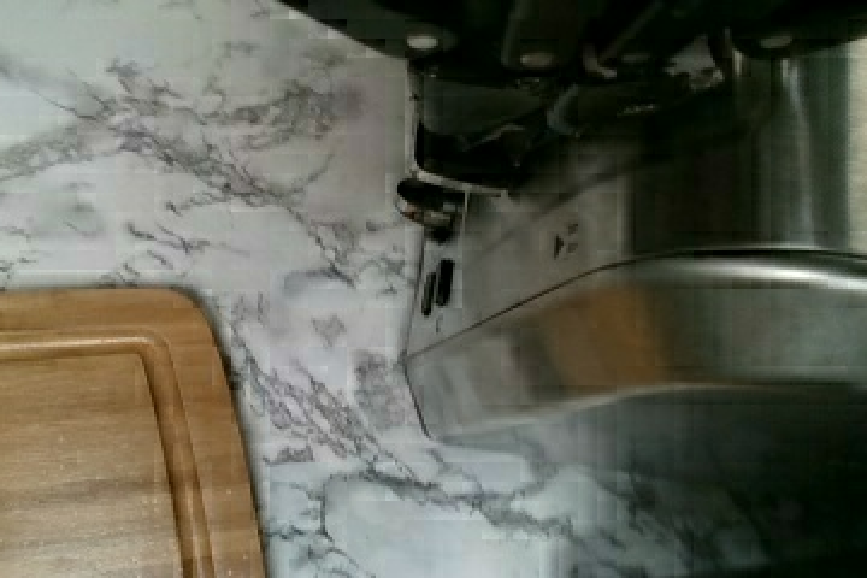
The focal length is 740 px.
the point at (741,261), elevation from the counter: 17.7 cm
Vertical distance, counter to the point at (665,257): 16.8 cm
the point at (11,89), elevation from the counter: 0.0 cm
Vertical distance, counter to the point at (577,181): 14.8 cm
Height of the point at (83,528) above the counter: 1.8 cm
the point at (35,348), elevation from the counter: 1.8 cm
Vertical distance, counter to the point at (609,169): 15.7 cm
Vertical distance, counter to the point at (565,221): 14.5 cm
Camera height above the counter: 28.5 cm
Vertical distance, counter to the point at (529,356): 12.0 cm
